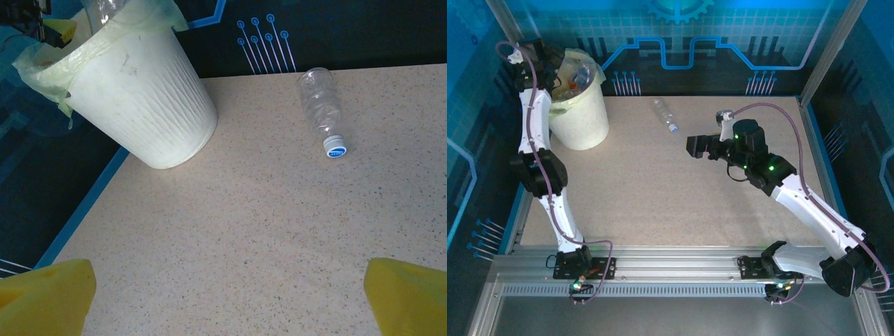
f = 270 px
The estimated depth of point 58,131 from the camera is 669 mm.
The z-distance from the camera to the bag liner at 42,66 is 413 mm.
Point 163,205 lies at roughly 563 mm from the camera.
